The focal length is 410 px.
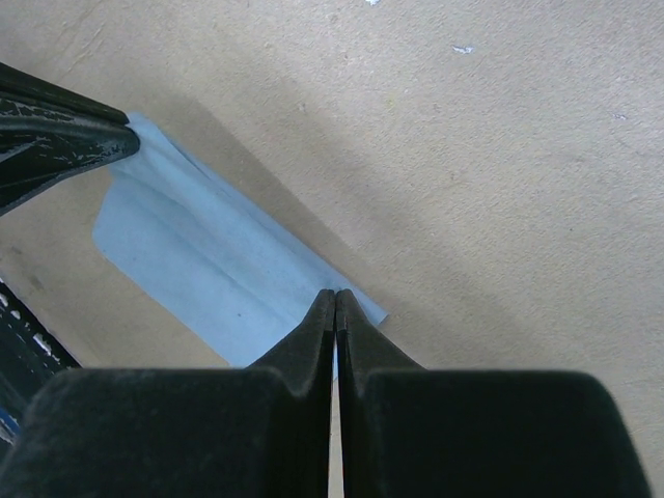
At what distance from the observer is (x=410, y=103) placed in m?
0.147

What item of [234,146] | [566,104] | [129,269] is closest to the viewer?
[566,104]

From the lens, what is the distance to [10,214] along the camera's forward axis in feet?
0.687

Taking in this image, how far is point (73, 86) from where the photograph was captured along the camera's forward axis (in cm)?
18.3

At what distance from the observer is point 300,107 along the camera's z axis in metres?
0.157

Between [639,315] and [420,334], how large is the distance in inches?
3.04

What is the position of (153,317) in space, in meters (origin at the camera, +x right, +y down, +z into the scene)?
(-0.092, 0.031, 0.200)

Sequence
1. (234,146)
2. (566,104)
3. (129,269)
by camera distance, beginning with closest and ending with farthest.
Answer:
1. (566,104)
2. (234,146)
3. (129,269)

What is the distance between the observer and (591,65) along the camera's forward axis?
130mm

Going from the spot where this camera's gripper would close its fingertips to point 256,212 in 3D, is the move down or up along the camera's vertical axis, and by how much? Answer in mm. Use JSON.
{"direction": "up", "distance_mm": 34}

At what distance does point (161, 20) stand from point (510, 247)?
16.5 centimetres

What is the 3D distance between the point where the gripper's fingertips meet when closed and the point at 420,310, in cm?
3.7

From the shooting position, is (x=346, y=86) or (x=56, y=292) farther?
(x=56, y=292)

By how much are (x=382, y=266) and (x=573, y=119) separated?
0.274 feet

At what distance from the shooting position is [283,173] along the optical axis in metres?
0.165

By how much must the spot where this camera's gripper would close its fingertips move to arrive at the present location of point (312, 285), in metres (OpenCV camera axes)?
(-0.010, -0.003, 0.018)

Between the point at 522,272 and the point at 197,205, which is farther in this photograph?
the point at 197,205

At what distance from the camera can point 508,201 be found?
0.145 meters

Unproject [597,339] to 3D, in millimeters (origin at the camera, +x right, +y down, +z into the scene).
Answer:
(94, 31, 147)

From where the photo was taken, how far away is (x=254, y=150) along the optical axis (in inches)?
6.55

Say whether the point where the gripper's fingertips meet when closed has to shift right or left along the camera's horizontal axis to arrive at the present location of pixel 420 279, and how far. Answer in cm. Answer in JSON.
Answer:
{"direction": "right", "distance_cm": 3.3}

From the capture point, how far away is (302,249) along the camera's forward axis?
169 millimetres

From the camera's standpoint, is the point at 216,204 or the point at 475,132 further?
the point at 216,204

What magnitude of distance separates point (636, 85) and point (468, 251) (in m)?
0.074

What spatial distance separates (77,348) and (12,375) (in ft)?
0.164

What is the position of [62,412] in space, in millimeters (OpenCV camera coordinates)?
(-22, 13, 33)

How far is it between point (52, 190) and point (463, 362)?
20.8cm
